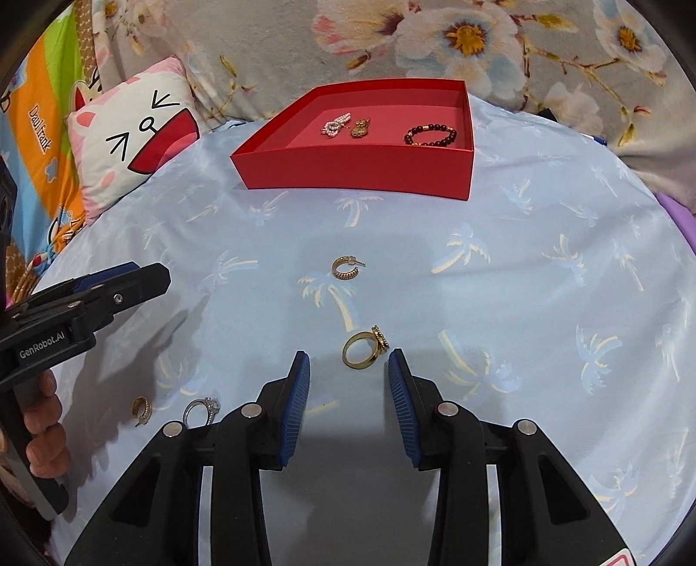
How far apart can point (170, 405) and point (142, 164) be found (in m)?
0.57

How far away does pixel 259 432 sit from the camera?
0.07 metres

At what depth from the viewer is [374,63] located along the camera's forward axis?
35.2 cm

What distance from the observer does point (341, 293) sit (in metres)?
0.16

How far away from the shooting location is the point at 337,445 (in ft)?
0.35

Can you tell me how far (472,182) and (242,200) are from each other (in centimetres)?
23.8

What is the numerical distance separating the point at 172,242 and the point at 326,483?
26.5cm

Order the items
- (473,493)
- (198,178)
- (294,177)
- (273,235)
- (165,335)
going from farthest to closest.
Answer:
(198,178) → (294,177) → (273,235) → (165,335) → (473,493)

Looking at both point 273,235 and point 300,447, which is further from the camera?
point 273,235

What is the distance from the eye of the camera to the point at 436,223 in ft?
0.64

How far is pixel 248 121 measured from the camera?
0.53m

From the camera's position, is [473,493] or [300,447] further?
[300,447]

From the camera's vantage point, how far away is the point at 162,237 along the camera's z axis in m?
0.25

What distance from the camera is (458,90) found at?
28.9 cm

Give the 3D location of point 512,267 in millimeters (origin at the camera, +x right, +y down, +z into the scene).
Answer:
(110, -17, 158)

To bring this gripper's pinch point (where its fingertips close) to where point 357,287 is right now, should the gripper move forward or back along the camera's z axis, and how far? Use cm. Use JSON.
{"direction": "forward", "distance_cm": 3.6}

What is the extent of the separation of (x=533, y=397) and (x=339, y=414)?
3.84 inches

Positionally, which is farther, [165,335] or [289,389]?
[165,335]

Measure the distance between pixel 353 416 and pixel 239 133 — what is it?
0.52 meters

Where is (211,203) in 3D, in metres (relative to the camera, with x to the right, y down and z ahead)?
(-0.164, -0.105, 0.276)

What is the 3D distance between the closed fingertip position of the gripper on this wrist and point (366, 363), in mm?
7

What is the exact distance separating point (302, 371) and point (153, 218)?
338 millimetres

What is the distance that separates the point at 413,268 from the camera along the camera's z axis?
0.17 m

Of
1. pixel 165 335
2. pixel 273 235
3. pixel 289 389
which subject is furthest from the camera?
pixel 273 235

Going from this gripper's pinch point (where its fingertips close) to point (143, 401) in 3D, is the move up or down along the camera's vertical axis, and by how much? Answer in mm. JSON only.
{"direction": "down", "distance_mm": 33}

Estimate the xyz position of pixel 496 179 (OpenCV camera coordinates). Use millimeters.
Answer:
(147, -114, 225)

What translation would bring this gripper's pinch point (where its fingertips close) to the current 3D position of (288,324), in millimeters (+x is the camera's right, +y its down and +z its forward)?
(-37, -18, 25)
